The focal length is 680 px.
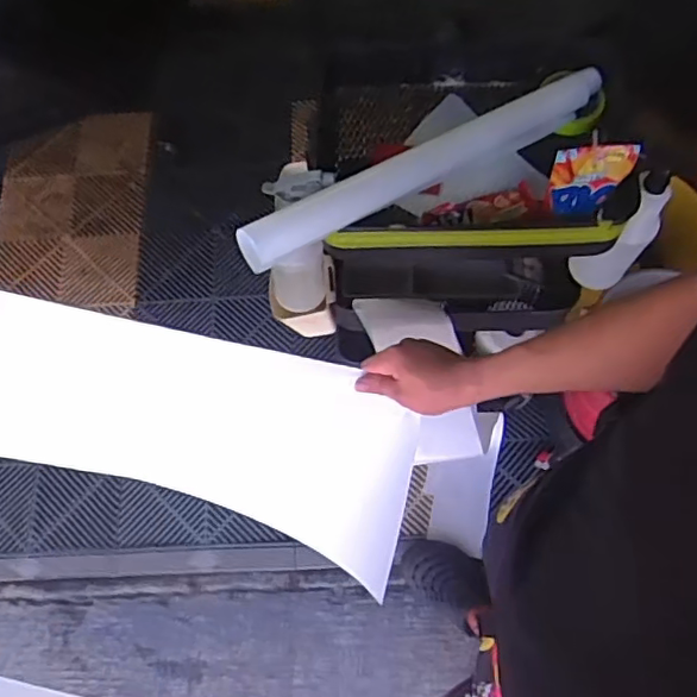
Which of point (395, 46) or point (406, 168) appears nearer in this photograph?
point (406, 168)

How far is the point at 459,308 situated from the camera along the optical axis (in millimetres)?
1182

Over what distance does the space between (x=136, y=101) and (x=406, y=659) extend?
1.551 metres

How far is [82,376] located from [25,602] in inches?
35.34

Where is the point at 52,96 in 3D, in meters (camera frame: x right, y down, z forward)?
(-0.625, -0.532, 1.439)

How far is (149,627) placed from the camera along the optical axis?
1.442 m

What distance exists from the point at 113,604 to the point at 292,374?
0.972m

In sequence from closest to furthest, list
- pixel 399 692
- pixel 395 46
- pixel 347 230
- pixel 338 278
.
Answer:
pixel 347 230
pixel 338 278
pixel 399 692
pixel 395 46

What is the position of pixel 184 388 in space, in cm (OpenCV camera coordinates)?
(-19.5, 4.7, 81.1)

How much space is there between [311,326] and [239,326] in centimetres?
51.6

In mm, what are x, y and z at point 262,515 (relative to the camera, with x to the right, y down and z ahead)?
(-112, 217, 885)

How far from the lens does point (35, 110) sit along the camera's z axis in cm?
144.5

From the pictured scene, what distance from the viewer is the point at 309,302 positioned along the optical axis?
1.125m

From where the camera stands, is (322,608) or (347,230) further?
(322,608)

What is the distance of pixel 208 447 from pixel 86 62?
1377 mm

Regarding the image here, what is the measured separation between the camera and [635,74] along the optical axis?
6.277ft

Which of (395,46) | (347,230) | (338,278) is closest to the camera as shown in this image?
(347,230)

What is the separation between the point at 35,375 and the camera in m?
0.849

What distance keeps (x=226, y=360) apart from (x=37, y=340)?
240mm

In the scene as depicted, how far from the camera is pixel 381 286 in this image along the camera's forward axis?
115.7 cm

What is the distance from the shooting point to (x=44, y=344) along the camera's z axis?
2.685ft

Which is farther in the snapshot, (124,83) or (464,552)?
(124,83)

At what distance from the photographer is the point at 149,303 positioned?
1696mm
